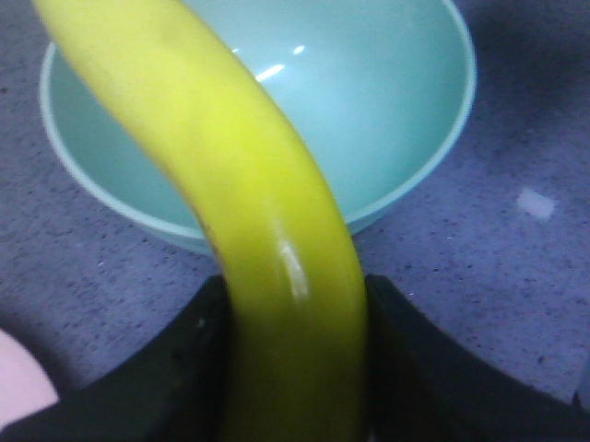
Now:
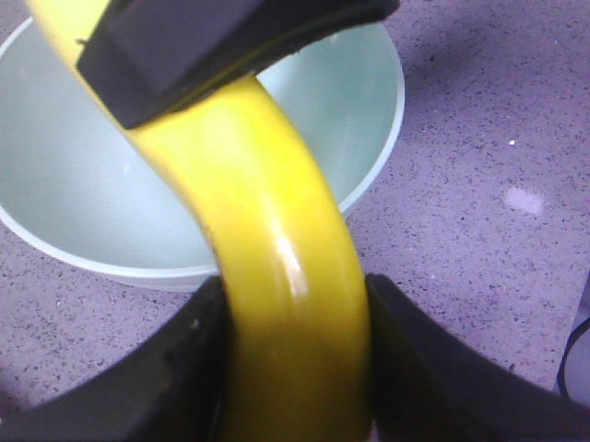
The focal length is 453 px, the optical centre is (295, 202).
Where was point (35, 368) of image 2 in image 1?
[74, 326]
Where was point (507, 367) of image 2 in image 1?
[535, 360]
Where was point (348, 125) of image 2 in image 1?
[398, 109]
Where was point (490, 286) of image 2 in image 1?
[526, 280]
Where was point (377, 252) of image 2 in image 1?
[415, 239]
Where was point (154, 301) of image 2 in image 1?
[194, 269]
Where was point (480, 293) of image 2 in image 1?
[515, 285]
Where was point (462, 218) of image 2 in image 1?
[503, 211]
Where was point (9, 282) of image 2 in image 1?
[54, 239]
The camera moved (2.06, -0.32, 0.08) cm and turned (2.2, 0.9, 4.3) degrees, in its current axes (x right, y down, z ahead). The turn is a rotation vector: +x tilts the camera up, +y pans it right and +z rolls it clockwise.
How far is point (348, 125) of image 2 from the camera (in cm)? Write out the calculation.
Same point in image 1: (398, 109)
Lens distortion: small
Corrected for the turn = (398, 109) rotated by (-2.2, -0.9, -4.3) degrees = (383, 120)
Shift in x = 383 - 348 = 35 px
Pixels from centre = 383 - 295 = 88 px
Depth = (focal length * move right - pixels from centre * move ahead) / shift = (453 * 2.06 - 88 * 0.08) / 35 = (933.18 - 7.04) / 35 = 926.14 / 35 = 26.5 cm
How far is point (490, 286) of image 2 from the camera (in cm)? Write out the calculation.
Same point in image 1: (526, 280)
Lens distortion: small
Corrected for the turn = (526, 280) rotated by (-2.2, -0.9, -4.3) degrees = (524, 280)
Shift in x = 524 - 490 = 34 px
Pixels from centre = 524 - 295 = 229 px
Depth = (focal length * move right - pixels from centre * move ahead) / shift = (453 * 2.06 - 229 * 0.08) / 34 = (933.18 - 18.32) / 34 = 914.86 / 34 = 26.9 cm
